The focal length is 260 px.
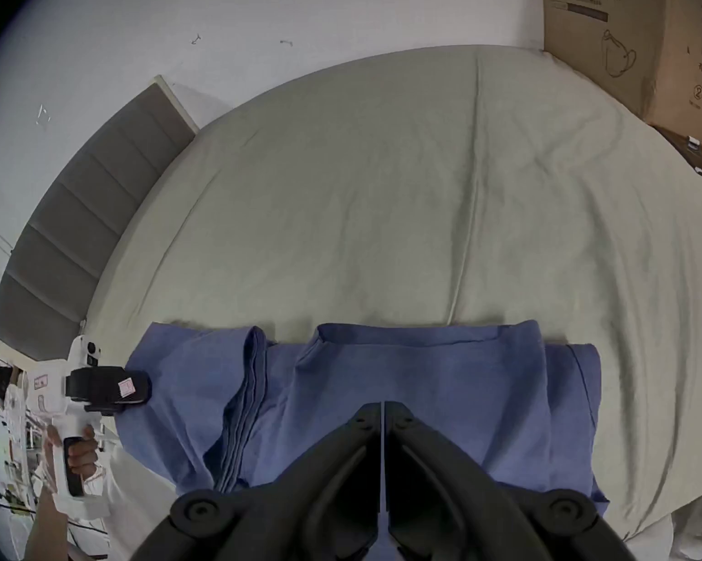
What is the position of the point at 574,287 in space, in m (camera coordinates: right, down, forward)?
(0.173, 0.002, 0.152)

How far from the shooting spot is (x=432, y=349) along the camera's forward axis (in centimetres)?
16.0

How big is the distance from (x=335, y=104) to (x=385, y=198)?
0.360m

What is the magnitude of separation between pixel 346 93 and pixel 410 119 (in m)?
0.259

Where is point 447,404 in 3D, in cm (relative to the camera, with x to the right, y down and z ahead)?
(5.7, 7.5, 13.7)

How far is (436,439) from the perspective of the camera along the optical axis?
70 mm

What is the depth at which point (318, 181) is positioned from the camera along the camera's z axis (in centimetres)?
32.1

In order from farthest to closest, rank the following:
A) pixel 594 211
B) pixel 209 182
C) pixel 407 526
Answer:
1. pixel 209 182
2. pixel 594 211
3. pixel 407 526

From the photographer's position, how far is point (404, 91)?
417 mm

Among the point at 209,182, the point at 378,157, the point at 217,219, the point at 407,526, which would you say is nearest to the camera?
the point at 407,526

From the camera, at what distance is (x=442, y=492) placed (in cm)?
4.8

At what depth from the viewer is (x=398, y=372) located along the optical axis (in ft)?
0.513

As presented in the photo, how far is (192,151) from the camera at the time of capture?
2.487ft

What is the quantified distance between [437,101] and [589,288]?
0.381 meters

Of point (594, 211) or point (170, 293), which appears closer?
point (594, 211)

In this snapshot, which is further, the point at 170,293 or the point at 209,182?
the point at 209,182

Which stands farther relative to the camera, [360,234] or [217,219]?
[217,219]

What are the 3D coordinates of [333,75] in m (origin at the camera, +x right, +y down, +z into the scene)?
(-0.074, -0.637, 0.649)

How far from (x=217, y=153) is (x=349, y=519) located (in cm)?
75.4

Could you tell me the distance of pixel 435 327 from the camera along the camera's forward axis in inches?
7.01

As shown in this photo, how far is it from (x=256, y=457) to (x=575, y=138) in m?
0.505

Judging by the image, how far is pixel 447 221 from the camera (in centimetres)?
22.3

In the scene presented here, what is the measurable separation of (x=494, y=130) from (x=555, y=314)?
266 mm
